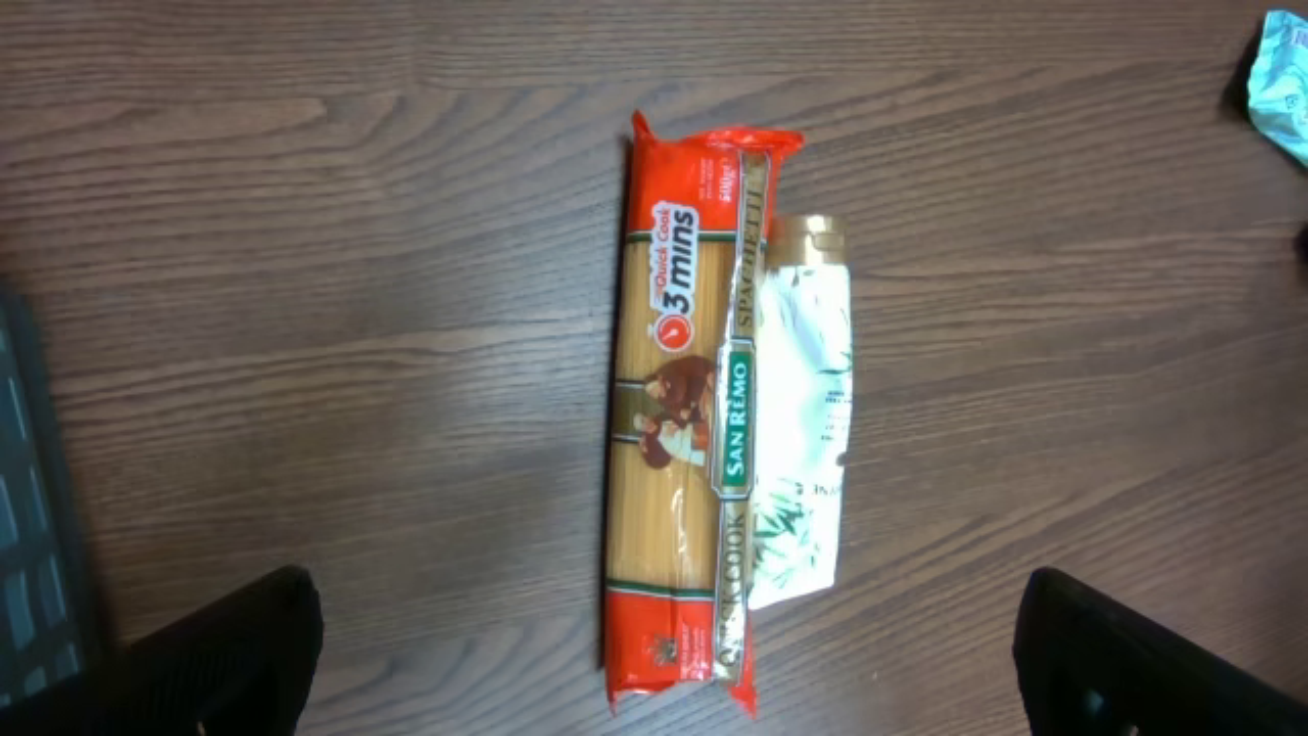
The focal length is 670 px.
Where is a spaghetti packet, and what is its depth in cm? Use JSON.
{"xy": [702, 193], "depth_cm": 33.3}
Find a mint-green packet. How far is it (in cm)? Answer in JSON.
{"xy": [1278, 78], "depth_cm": 45.4}
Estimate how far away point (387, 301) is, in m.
0.337
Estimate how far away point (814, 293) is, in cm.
34.6
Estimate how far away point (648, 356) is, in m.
0.340
